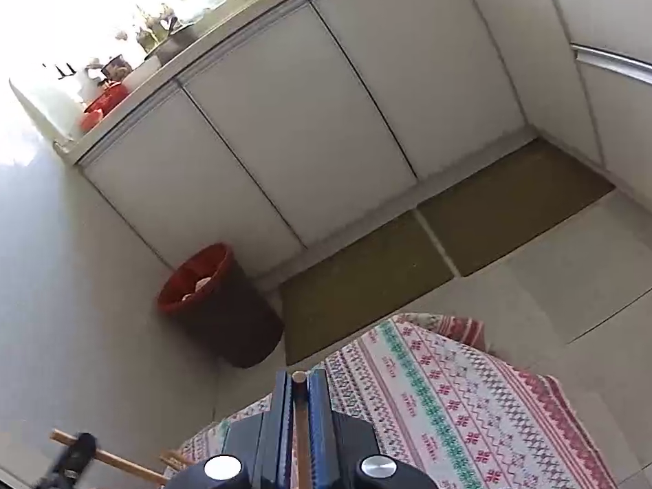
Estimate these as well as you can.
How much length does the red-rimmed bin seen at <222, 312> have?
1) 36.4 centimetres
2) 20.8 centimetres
1
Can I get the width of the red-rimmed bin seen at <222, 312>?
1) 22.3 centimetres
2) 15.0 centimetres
1
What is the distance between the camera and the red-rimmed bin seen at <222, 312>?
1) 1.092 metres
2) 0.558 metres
1
